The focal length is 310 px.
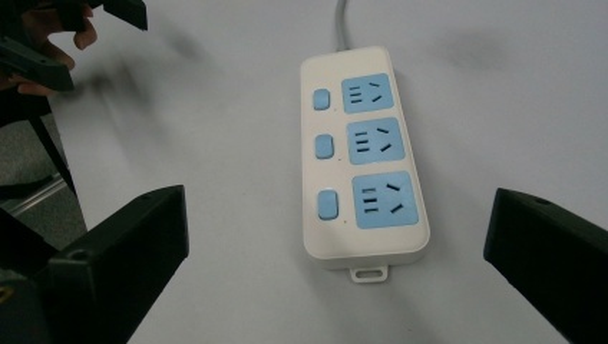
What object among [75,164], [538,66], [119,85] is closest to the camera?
[538,66]

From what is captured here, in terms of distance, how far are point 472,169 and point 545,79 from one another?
99 millimetres

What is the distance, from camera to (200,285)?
0.685 feet

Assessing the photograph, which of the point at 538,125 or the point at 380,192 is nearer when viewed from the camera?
the point at 380,192

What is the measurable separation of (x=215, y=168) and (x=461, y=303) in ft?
0.641

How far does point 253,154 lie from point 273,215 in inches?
2.33

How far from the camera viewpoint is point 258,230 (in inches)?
8.67

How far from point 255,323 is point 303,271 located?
42 mm

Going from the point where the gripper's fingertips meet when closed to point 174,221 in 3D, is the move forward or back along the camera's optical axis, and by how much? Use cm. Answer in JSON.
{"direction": "back", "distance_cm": 2.6}

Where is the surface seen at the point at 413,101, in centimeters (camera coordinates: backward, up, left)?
(-24.9, 5.7, -8.8)

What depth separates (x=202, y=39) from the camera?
35.1 centimetres

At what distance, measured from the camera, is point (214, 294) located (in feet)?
0.668

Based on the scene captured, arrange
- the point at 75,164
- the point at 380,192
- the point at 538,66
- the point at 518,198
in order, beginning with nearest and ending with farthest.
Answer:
the point at 518,198
the point at 380,192
the point at 538,66
the point at 75,164

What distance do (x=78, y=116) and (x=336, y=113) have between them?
28.3cm

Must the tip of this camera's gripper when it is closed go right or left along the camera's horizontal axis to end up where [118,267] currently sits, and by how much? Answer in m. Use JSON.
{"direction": "left", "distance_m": 0.047}

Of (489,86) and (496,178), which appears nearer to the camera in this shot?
(496,178)

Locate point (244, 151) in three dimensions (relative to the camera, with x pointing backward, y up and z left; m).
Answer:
(-0.258, 0.017, 0.049)

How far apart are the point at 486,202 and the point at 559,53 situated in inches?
5.78

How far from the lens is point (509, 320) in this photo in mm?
164

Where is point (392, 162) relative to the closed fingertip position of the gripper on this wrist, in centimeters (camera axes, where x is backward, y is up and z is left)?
(-8.0, 1.2, -4.6)

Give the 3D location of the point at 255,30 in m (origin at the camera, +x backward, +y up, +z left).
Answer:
(-0.338, 0.153, 0.052)

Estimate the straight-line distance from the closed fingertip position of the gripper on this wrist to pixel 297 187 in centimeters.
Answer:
12.0

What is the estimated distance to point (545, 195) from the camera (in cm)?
19.1

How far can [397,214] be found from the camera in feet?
0.575

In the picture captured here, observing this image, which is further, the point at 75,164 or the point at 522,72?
the point at 75,164

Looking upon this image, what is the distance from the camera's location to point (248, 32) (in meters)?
0.340

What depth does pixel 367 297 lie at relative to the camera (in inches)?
7.25
